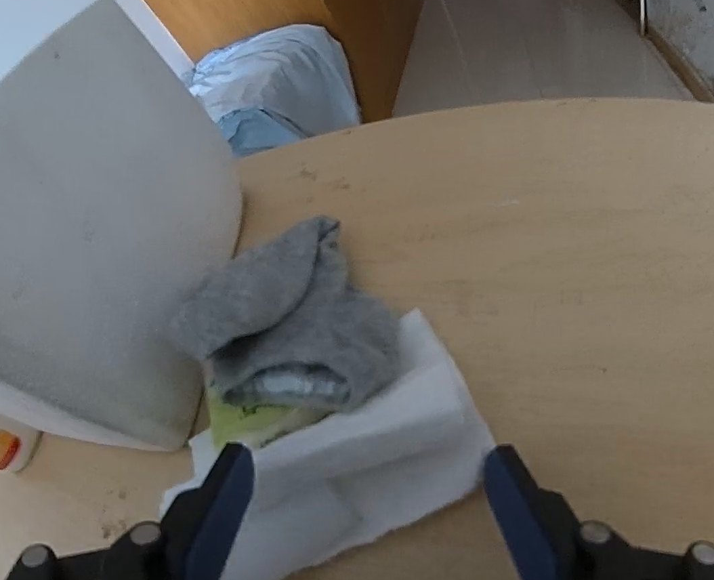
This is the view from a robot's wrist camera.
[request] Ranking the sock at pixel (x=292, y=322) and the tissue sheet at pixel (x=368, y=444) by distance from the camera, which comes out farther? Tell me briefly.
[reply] The sock is deeper.
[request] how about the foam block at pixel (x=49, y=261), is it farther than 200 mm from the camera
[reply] Nope.
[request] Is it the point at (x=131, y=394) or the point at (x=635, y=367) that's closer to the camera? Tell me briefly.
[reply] The point at (x=635, y=367) sits closer.
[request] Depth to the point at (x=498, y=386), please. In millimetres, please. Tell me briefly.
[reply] Close to 131 mm.
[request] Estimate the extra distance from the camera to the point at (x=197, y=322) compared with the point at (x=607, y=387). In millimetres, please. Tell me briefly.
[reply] 36 mm more distance.
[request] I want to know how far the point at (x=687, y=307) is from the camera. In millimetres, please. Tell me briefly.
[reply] That's 115 mm.
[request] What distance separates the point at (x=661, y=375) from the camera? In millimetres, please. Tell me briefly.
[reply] Somewhere near 108 mm.
